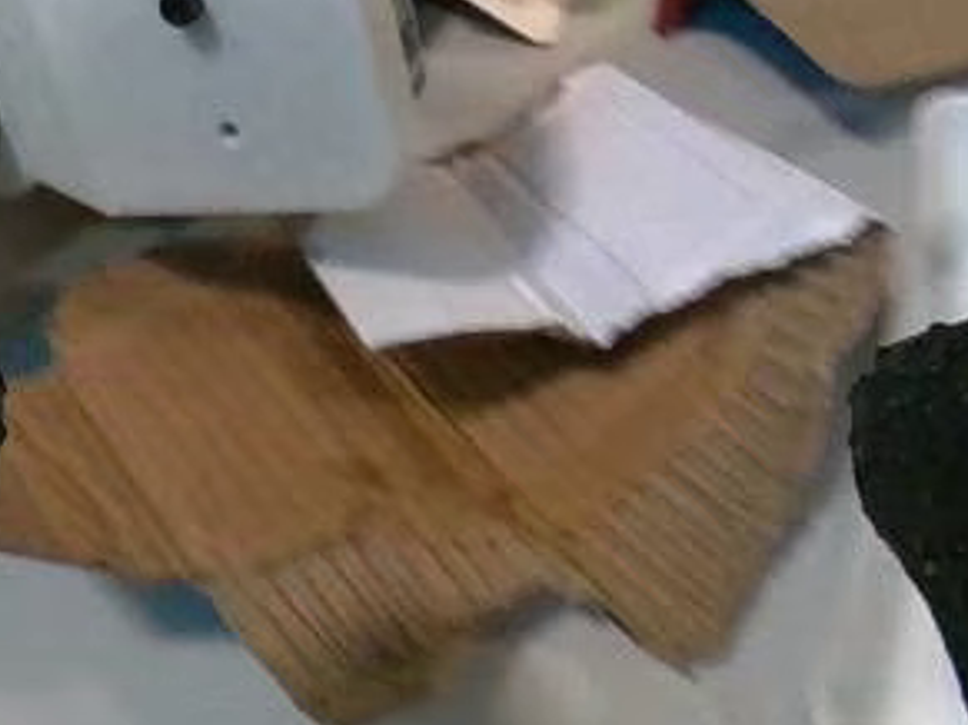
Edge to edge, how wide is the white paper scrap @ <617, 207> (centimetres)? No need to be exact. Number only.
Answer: 6
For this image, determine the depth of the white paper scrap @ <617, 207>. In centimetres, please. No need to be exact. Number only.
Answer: 19
